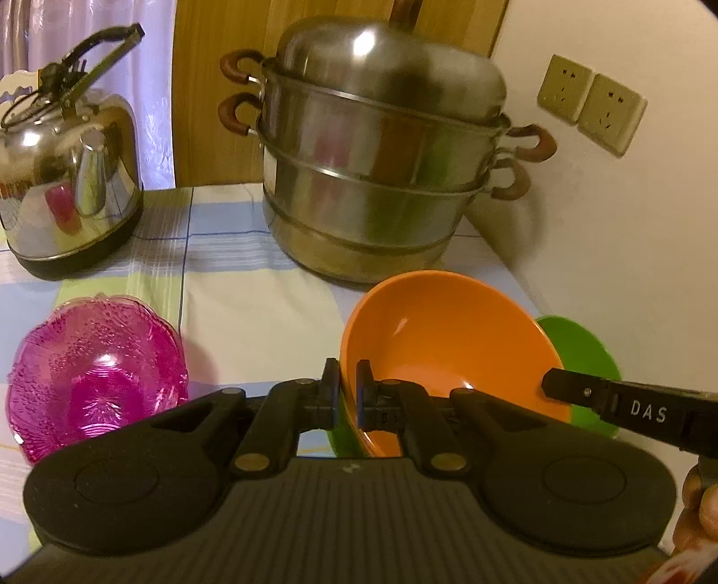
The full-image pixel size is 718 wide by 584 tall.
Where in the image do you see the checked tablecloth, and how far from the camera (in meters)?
(251, 287), 0.355 meters

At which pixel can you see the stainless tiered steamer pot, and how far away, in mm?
(382, 152), 262 mm

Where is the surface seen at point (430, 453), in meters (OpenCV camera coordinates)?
(0.017, 0.035, 0.062)

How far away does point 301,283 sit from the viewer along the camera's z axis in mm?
375

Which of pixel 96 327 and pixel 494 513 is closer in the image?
pixel 494 513

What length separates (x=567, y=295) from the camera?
0.381 m

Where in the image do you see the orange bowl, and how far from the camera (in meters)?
[444,341], 0.219 meters

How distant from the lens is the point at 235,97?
339 mm

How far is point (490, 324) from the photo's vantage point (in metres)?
0.209

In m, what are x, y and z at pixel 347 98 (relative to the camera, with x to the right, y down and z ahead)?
(-0.001, -0.146, 0.234)

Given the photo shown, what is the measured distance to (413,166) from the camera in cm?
27.2

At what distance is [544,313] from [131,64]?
1431mm

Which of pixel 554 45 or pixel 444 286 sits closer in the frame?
pixel 444 286

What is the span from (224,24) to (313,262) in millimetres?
340

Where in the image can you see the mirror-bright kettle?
(67, 179)

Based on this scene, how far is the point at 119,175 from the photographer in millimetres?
300

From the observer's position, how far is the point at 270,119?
0.964 feet

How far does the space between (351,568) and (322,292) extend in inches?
13.31

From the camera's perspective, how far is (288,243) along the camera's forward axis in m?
0.361

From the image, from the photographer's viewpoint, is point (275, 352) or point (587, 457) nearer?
point (587, 457)

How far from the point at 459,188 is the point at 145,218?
0.404 m
